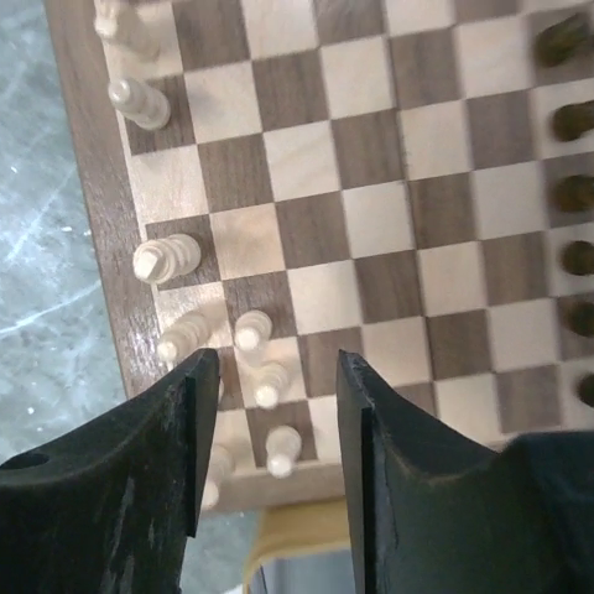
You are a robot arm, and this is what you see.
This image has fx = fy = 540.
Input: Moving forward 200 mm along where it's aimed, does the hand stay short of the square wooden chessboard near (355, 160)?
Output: Nope.
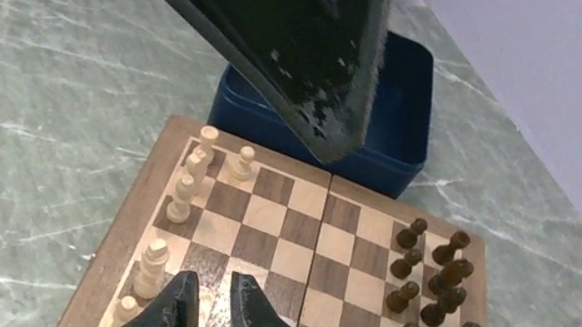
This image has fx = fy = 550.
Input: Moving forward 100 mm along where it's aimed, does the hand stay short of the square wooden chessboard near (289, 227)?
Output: Yep.
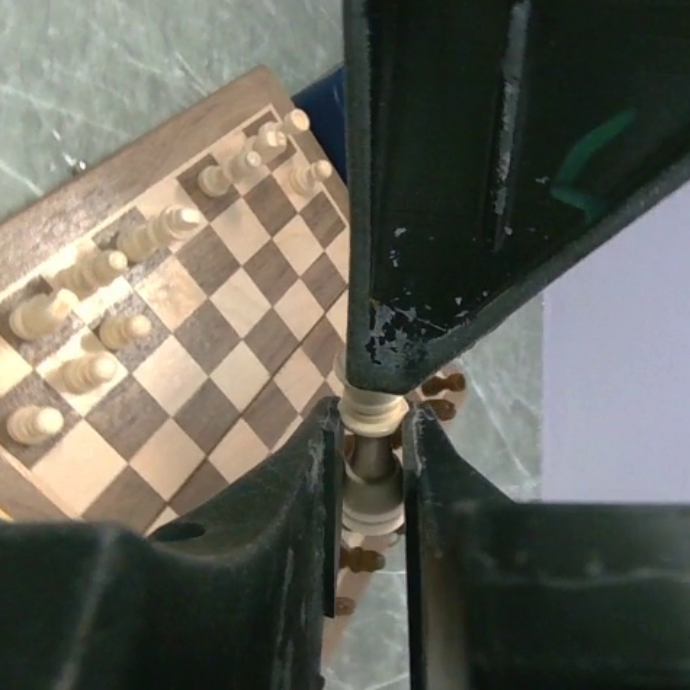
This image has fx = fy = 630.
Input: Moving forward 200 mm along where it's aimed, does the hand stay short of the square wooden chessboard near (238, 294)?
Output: Nope.
